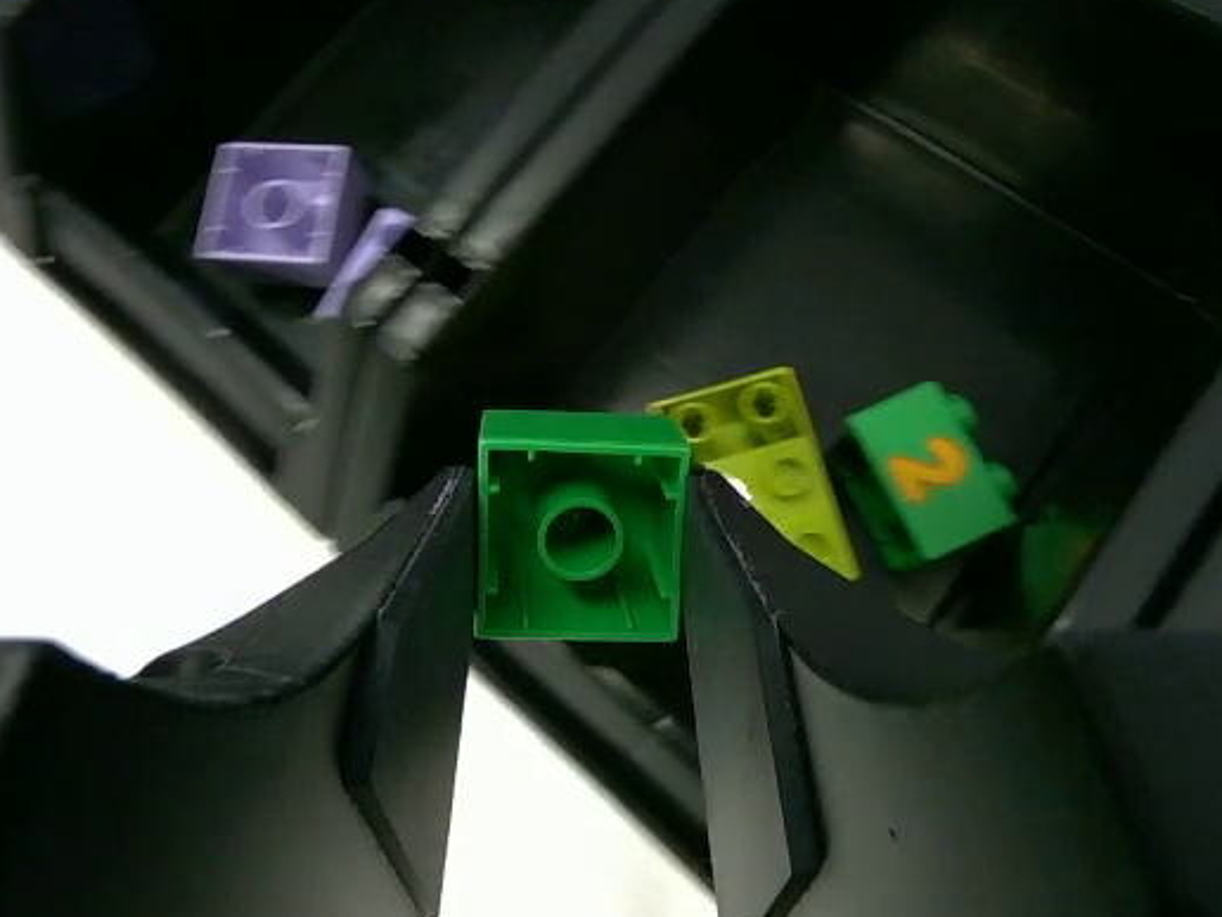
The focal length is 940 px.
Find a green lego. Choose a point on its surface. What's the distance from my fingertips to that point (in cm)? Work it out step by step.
Where the fingertips would meet: at (577, 489), depth ≈ 14.9 cm
Green lego: at (581, 548), depth ≈ 14.0 cm
Forward = object depth − fingertip depth = 14.0 − 14.9 = -0.9 cm
Right of the fingertips ≈ 0.1 cm
Down from the fingertips ≈ 0.8 cm
Total distance = √(forward² + right² + down²) = √((-0.9)² + 0.1² + 0.8²) = 1.2 cm
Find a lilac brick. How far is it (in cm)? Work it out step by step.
Pixel: (278, 202)
Edges: (205, 193), (363, 225)
Size in pixels = √((363 − 205)² + (225 − 193)²) = 161 px
Physical size ≈ 3.9 cm
Distance = focal length × physical size / size in pixels = 940 × 3.9 / 161 = 22.8 cm
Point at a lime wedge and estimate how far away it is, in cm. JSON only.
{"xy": [766, 463], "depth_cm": 19.6}
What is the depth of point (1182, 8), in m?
0.16
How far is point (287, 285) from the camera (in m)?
0.24
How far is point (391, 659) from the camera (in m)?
0.08
